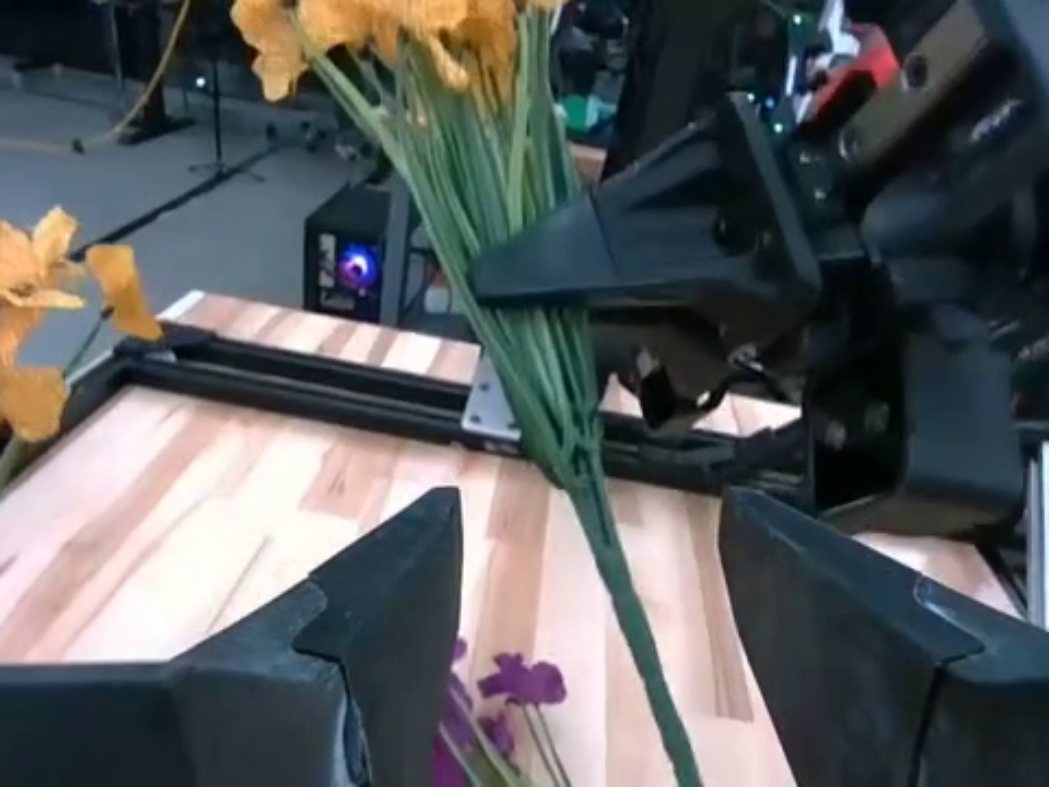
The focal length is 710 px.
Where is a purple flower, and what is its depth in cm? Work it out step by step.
Location: (523, 680)
Opposite edges: (493, 674), (566, 688)
Span in the image = √((566 - 493)² + (688 - 674)²) = 74 px
Physical span ≈ 4.2 cm
Distance = focal length · physical span / span in the image = 710 · 4.2 / 74 = 40.3 cm
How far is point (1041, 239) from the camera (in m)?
0.19
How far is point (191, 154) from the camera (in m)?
3.85
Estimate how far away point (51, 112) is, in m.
4.04
